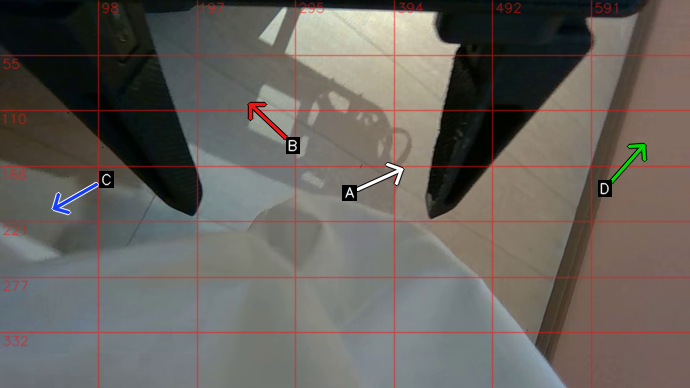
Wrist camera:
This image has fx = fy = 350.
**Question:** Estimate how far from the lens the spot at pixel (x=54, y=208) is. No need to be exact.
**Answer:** 435 millimeters

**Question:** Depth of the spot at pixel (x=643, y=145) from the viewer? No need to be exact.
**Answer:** 930 millimeters

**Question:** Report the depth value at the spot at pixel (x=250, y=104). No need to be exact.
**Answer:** 556 millimeters

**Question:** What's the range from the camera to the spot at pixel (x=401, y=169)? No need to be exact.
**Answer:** 693 millimeters

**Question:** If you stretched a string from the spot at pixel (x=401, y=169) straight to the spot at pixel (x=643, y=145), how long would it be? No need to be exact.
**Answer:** 733 millimeters

